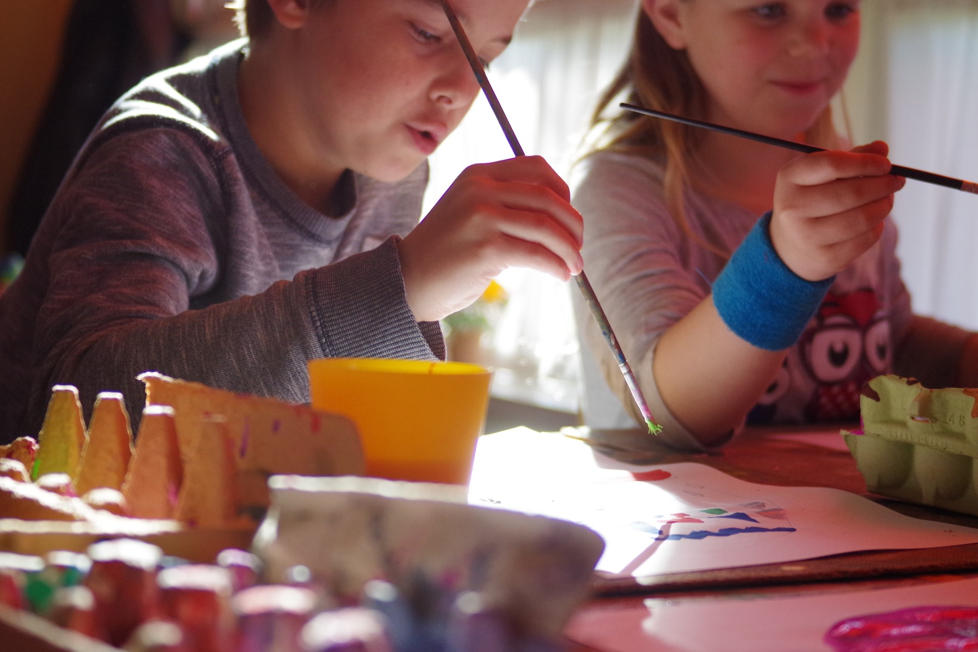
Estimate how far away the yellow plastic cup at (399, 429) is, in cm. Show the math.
Opposite edges: (311, 397), (486, 410)
Actual size ≈ 8.2 cm
Size in pixels = √((486 − 311)² + (410 − 397)²) = 175 px
Focal length ≈ 1070 px
Distance from the camera = focal length × actual size / size in pixels = 1070 × 8.2 / 175 = 50.1 cm
